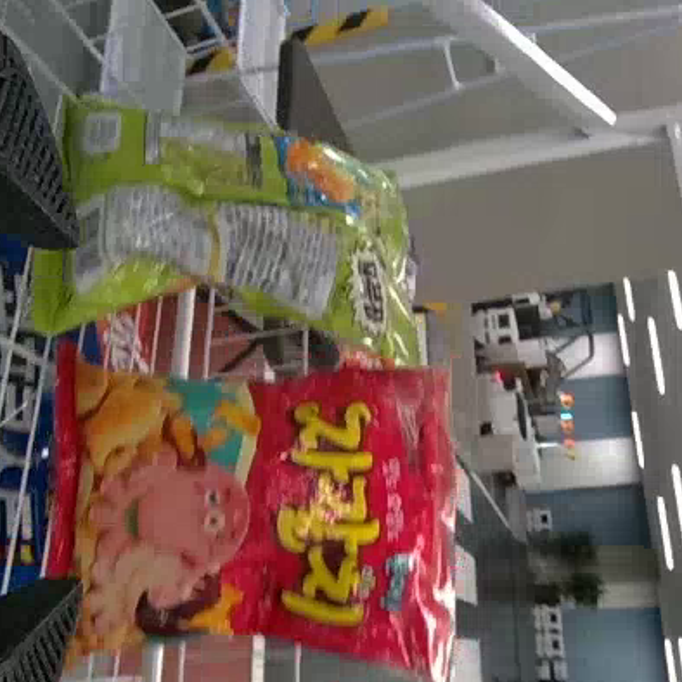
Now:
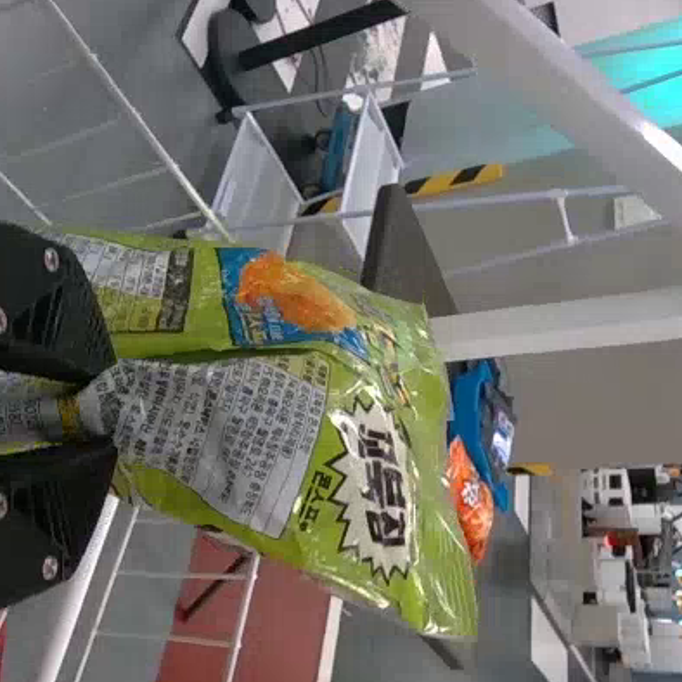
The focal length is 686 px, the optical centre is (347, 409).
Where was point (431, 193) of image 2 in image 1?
[320, 42]
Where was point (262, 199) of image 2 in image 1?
[149, 54]
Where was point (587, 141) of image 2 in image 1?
[492, 51]
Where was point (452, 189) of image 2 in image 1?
[340, 38]
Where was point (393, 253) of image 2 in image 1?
[301, 110]
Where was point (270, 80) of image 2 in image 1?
out of view
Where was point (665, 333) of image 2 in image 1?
[536, 159]
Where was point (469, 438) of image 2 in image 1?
hidden
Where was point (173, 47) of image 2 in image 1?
out of view
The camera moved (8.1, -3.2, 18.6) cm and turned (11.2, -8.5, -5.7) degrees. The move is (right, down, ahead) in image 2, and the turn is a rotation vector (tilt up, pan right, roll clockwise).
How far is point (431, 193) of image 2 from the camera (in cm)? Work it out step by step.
Match in image 1: (320, 42)
Lens distortion: small
With the camera's turn undone = (320, 42) rotated by (-11.2, 8.5, 5.7) degrees = (448, 202)
Disparity in x = 448 - 431 = 17 px
Pixels from centre = 448 - 347 = 101 px
Depth = (focal length * move right - pixels from centre * move ahead) / disparity = (686 * 8.1 - 101 * 18.6) / 17 = (5556.6 - 1878.6) / 17 = 3678 / 17 = 216.4 cm
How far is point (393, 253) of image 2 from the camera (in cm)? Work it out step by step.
Match in image 1: (301, 110)
Lens distortion: small
With the camera's turn undone = (301, 110) rotated by (-11.2, 8.5, 5.7) degrees = (425, 260)
Disparity in x = 425 - 393 = 32 px
Pixels from centre = 425 - 347 = 78 px
Depth = (focal length * move right - pixels from centre * move ahead) / disparity = (686 * 8.1 - 78 * 18.6) / 32 = (5556.6 - 1450.8) / 32 = 4105.8 / 32 = 128.3 cm
